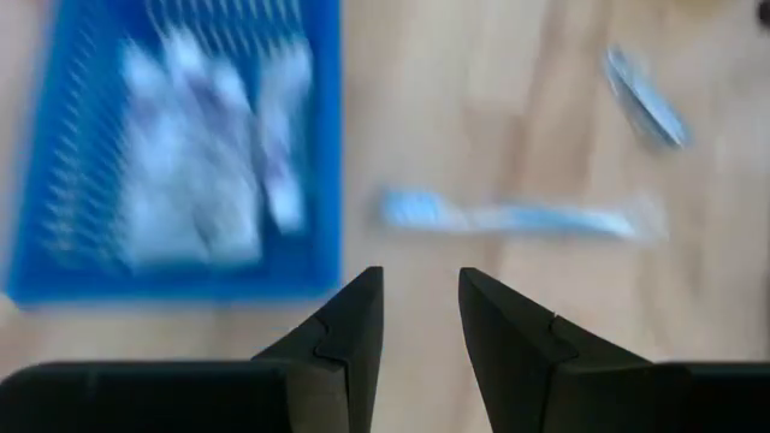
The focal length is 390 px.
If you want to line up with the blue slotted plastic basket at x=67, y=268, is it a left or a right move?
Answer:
left
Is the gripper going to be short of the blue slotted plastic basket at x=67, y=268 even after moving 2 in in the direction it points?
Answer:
Nope.
